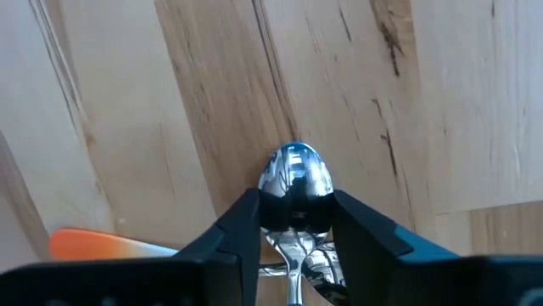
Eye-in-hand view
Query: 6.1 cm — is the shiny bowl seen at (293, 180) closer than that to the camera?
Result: no
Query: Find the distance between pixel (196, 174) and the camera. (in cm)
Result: That's 10.8 cm.
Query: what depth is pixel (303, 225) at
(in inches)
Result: Roughly 3.8 in from the viewpoint.
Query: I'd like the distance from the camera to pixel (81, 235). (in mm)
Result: 120 mm.
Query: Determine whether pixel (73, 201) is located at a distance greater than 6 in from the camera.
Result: no
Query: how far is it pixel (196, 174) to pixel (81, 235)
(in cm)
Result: approx 6.3 cm
